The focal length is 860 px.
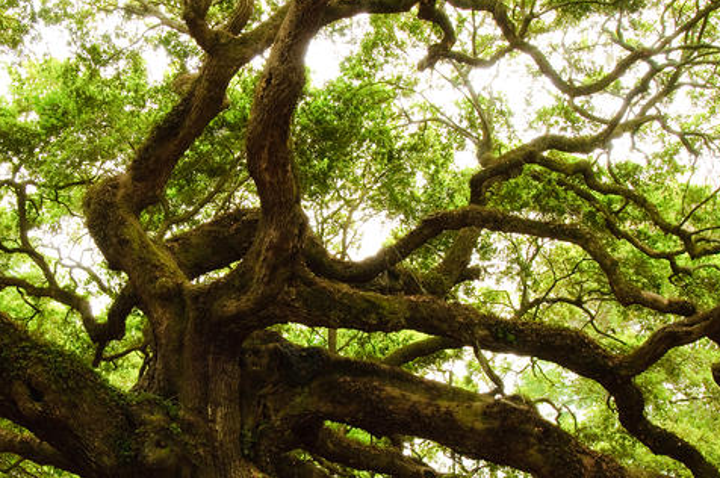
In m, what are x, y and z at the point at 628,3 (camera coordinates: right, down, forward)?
(3.09, -2.72, 10.77)

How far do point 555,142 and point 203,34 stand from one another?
453 centimetres

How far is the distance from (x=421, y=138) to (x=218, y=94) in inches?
170

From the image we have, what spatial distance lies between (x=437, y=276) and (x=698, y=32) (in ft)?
14.5

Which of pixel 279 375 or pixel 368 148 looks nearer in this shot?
pixel 279 375

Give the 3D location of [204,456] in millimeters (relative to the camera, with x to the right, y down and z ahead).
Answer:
(-1513, 2120, 8195)

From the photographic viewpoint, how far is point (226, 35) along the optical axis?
841 cm

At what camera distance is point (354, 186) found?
12624 mm

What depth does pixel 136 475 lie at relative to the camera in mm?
7845

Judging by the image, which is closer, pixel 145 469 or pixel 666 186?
pixel 145 469

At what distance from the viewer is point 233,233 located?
10050 millimetres

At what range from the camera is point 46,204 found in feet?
45.4

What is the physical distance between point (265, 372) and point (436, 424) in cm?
188

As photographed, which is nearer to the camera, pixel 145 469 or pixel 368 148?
pixel 145 469

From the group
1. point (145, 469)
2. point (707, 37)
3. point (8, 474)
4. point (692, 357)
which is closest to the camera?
point (145, 469)

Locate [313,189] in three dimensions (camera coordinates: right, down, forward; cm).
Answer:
(-63, -64, 1162)

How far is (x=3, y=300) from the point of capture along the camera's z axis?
631 inches

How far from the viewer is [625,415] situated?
30.1ft

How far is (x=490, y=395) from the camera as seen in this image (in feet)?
28.7

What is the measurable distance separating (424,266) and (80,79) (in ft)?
17.8

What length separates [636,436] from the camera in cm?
964

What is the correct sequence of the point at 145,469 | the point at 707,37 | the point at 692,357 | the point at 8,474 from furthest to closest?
the point at 692,357 > the point at 8,474 > the point at 707,37 > the point at 145,469

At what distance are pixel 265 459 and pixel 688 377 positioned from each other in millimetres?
12545
